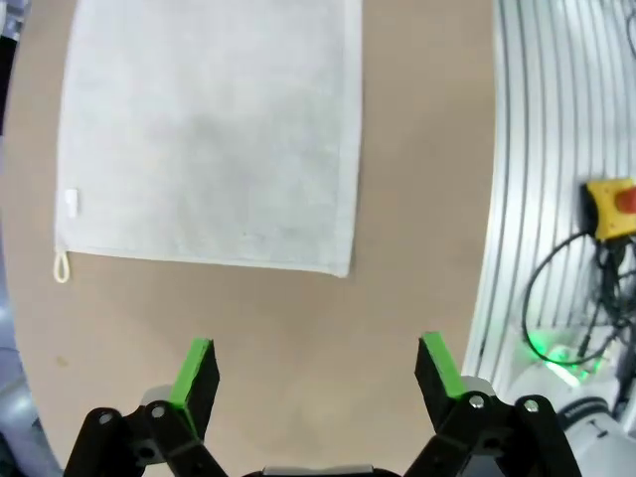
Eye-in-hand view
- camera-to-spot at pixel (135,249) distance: 13.6 in
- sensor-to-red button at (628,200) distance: 13.3 in
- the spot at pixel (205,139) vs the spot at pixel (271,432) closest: the spot at pixel (205,139)
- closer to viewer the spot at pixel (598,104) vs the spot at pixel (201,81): the spot at pixel (201,81)
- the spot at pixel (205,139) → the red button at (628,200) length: 20.1 in
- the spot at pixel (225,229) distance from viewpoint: 13.1 in
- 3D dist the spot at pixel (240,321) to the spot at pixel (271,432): 5.5 in
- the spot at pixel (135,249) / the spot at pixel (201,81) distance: 7.2 in
